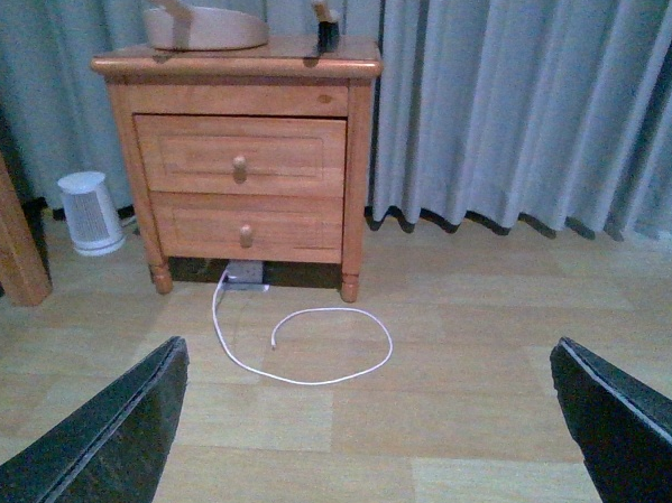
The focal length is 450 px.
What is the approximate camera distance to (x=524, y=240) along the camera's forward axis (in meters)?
1.240

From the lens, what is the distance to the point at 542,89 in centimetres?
93.7

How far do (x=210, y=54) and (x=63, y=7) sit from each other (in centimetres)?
41.8

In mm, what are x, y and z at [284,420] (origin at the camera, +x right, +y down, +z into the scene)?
(-85, 278, 729)

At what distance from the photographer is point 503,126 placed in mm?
1015

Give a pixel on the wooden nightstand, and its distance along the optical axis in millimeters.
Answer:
(241, 170), 826 millimeters

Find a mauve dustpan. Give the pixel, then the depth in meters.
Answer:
(204, 26), 0.764 meters

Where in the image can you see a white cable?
(309, 309)

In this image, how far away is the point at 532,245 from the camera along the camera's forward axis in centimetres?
121.3

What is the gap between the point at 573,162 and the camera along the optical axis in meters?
1.006

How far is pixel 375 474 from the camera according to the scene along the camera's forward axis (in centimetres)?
65.2

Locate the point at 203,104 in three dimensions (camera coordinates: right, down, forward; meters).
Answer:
(-0.229, -0.254, 0.766)

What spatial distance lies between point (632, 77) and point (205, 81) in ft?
2.803

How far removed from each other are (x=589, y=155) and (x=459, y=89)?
341 mm

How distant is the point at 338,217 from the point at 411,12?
44.7 centimetres

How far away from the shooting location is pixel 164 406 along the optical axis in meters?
0.088

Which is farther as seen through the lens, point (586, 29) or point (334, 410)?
point (586, 29)

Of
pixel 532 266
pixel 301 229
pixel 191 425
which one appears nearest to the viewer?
pixel 191 425

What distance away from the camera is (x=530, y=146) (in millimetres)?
987

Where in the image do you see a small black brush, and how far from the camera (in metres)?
(327, 22), 0.856 metres

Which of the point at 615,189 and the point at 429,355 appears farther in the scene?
the point at 615,189
